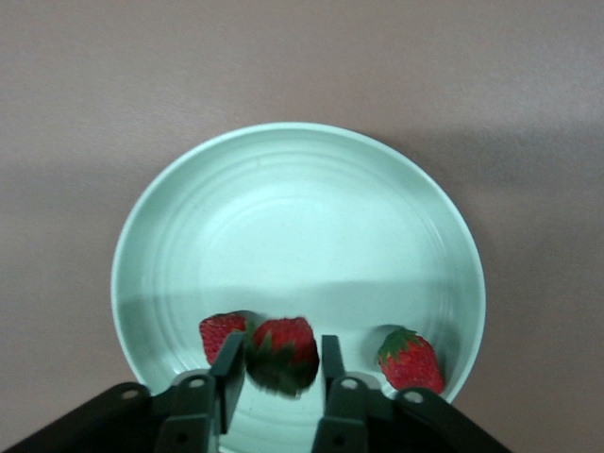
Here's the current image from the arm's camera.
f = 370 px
the surface at 152,265 depth from viewpoint = 21 centimetres
depth at the surface at 165,81 = 20 centimetres
estimated depth of the surface at 576,62 = 18 centimetres
